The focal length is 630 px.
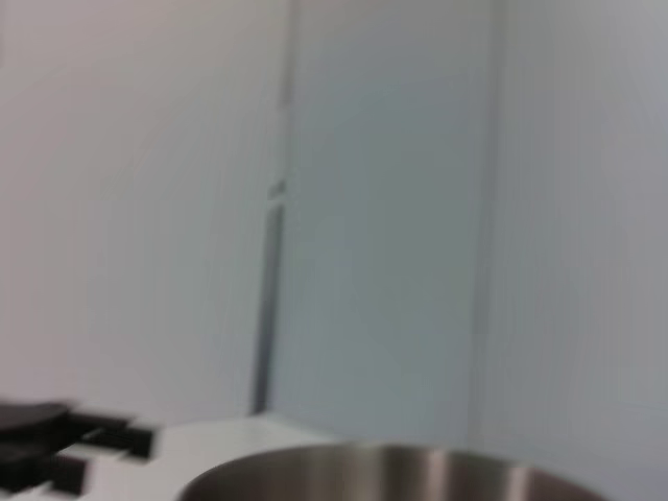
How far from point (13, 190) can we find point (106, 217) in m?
0.112

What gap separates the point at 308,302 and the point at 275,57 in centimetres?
37.6

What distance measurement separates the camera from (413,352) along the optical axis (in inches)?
30.88

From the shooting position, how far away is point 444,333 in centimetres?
74.8

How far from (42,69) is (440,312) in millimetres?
558

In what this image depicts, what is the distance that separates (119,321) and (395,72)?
1.596ft

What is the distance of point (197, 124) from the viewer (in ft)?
2.933

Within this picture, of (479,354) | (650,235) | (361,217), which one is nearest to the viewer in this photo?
(650,235)

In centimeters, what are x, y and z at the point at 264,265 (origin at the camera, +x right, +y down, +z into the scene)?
(-11.9, 2.1, 98.0)

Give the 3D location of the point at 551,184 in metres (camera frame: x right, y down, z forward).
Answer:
(0.213, -0.069, 0.644)

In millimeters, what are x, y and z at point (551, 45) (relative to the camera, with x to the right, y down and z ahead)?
(214, -210, 648)

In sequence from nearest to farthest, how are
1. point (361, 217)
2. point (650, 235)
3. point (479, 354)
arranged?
1. point (650, 235)
2. point (479, 354)
3. point (361, 217)

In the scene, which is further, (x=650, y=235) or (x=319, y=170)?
(x=319, y=170)

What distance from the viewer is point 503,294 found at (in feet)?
2.246

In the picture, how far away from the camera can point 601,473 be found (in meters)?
0.597

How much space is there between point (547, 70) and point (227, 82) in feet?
1.527

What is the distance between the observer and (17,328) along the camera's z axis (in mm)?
760

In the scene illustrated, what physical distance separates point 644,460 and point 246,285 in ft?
1.923

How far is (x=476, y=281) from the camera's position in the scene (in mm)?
712

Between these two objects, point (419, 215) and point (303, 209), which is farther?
point (303, 209)

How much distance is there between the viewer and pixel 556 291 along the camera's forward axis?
2.085 ft

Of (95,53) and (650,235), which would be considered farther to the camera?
(95,53)

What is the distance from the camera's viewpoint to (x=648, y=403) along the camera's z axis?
0.565m
